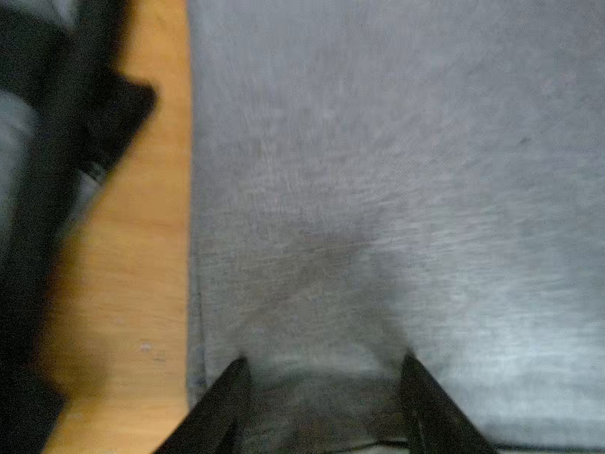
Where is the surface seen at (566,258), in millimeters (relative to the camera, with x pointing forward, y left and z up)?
(90, -98, -11)

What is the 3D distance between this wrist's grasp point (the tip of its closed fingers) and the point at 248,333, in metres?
0.03

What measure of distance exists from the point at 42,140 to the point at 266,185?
0.09 meters

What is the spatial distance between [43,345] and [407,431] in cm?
14.3

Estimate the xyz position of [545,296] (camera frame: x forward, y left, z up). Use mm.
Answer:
(90, -91, -24)

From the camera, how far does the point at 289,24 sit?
0.388ft

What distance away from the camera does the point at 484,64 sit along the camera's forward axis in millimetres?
108

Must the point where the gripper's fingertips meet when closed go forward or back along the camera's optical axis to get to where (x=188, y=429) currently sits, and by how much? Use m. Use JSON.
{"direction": "back", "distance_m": 0.028}

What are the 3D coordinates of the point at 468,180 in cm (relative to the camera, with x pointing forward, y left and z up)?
(10.0, -6.8, 1.8)

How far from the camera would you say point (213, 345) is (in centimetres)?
11.0

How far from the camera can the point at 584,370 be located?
87 mm

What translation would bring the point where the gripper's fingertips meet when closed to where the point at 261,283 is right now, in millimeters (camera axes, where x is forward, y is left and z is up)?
(20, 22, 26)

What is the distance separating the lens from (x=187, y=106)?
0.13 meters

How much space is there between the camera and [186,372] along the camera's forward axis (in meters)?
0.11

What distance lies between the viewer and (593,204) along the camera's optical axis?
9.3 centimetres

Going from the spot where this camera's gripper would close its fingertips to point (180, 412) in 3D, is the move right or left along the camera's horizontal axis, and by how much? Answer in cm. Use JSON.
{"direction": "left", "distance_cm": 5.6}

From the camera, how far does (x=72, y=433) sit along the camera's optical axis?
0.11 m

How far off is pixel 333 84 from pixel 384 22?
3.6 centimetres

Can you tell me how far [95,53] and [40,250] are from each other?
87 millimetres

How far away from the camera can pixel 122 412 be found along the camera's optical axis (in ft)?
0.35

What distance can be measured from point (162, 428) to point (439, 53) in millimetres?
193

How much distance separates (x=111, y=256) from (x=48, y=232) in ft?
0.08
